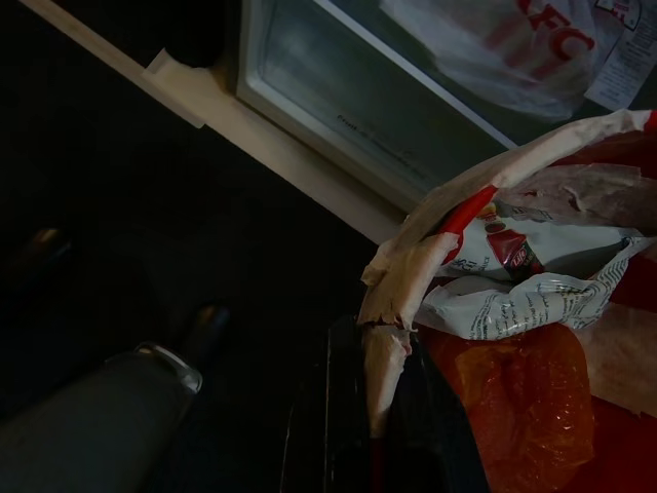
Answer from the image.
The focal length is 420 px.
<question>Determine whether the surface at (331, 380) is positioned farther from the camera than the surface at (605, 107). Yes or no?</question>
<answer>No</answer>
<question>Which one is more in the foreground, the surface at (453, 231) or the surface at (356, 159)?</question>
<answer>The closer one is the surface at (453, 231).</answer>
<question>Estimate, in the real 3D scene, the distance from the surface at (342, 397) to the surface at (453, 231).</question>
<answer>4 centimeters or so.</answer>
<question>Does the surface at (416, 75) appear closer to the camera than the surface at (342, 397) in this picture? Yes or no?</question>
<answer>No</answer>
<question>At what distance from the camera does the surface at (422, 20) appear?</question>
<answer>About 49 centimeters.</answer>
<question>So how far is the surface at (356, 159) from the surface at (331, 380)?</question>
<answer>Somewhere around 68 centimeters.</answer>
